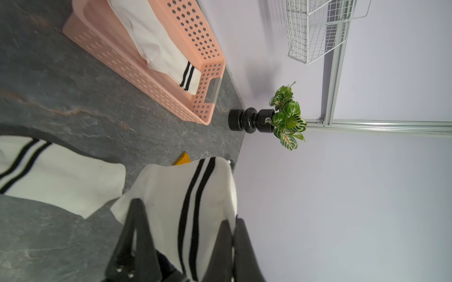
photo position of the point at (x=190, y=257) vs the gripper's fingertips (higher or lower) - lower
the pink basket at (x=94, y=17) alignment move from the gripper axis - left: 21.7 cm and up: 13.8 cm
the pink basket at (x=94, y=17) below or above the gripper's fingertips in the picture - above
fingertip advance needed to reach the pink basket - 25.3 cm
